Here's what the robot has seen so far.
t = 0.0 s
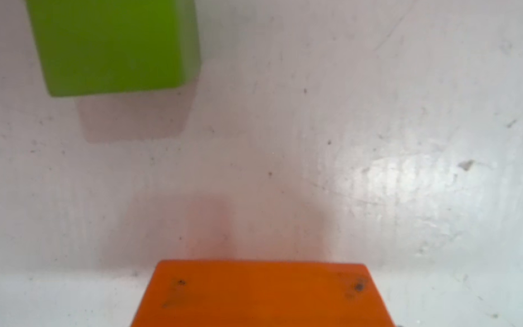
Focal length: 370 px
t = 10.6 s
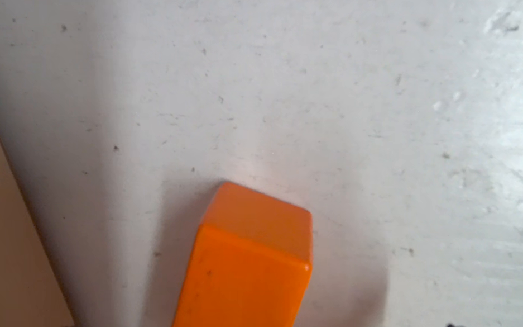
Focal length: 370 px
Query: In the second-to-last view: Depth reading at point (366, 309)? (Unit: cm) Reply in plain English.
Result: That's 9.2 centimeters.
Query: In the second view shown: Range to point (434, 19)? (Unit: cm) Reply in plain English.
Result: Approximately 9.8 centimeters.
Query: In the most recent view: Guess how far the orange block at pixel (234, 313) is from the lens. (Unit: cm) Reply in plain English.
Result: Depth: 9.7 centimeters.
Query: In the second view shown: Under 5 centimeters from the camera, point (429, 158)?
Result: no
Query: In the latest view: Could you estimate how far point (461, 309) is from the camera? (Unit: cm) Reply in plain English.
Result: Roughly 12.2 centimeters.
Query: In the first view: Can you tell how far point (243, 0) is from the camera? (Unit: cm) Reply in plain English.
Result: It's roughly 9.7 centimeters from the lens.
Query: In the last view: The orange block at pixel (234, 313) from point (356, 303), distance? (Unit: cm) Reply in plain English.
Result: Looks like 4.8 centimeters.
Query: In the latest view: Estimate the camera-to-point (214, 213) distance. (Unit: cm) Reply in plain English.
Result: That's 9.7 centimeters.
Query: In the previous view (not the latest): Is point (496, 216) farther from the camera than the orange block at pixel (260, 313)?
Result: yes
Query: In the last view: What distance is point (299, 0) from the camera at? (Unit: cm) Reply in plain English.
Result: I'd estimate 10.0 centimeters.
